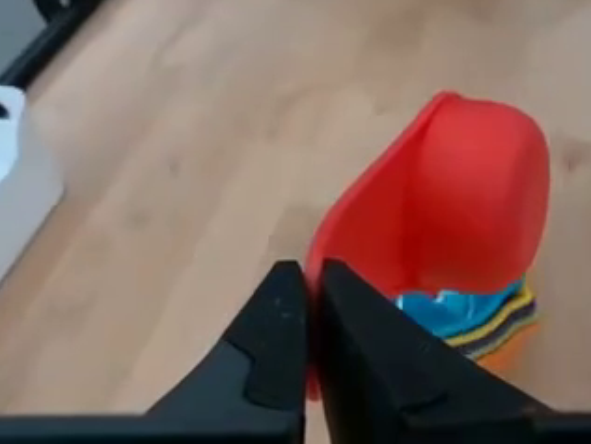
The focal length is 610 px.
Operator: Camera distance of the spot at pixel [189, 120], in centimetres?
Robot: Around 47.3 cm.
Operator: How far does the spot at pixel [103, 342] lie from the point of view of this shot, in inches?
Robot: Maybe 14.1 in.
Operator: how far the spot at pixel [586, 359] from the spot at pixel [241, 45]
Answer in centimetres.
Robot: Roughly 36.3 cm in a straight line.
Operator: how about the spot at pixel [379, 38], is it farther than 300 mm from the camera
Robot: Yes
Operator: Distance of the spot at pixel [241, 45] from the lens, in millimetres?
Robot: Somewhere near 520 mm.
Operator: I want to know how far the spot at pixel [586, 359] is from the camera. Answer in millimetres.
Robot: 299 mm from the camera.
